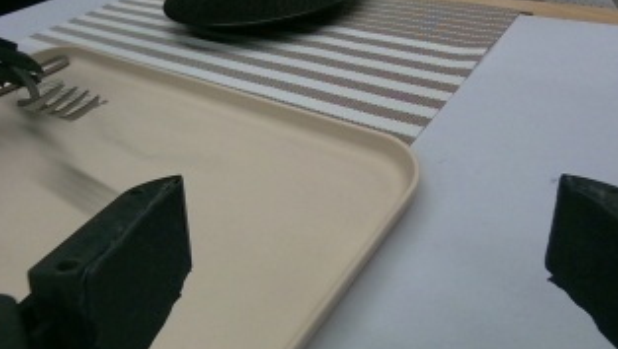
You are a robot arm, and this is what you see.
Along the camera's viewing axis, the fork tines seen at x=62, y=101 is 34.0 centimeters out.
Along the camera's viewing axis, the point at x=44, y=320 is 6.3 centimeters out.
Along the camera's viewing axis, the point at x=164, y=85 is 33.2 centimeters out.
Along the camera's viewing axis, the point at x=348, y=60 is 33.5 centimeters out.
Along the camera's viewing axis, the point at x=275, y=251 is 19.7 centimeters out.
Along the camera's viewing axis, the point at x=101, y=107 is 32.4 centimeters out.
